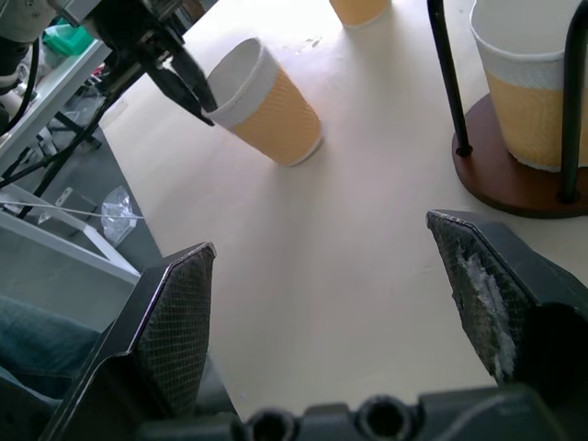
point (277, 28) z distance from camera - 47 centimetres.
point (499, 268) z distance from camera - 7 centimetres.
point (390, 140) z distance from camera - 27 centimetres.
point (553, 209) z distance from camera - 19 centimetres.
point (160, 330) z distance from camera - 7 centimetres.
